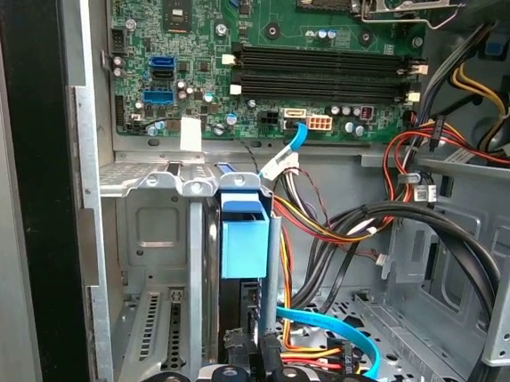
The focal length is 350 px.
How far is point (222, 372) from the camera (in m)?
0.116
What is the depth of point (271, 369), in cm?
11.8
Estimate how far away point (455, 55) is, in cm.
27.5
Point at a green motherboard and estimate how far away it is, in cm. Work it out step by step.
Position in the image: (179, 60)
Opposite edges: (113, 71), (408, 71)
Size in pixels = 408 - 113 = 295 px
True size ~ 22.7 cm
Depth = focal length * true size / size in pixels = 350 * 22.7 / 295 = 26.9 cm
